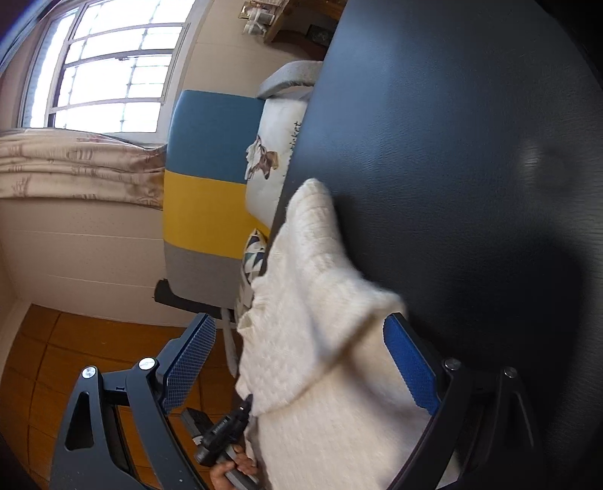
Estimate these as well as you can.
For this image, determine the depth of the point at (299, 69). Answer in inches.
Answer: 15.7 in
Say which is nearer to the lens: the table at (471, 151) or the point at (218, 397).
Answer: The table at (471, 151)
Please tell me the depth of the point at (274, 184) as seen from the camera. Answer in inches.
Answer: 28.4 in
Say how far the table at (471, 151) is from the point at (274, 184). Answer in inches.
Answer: 26.8 in
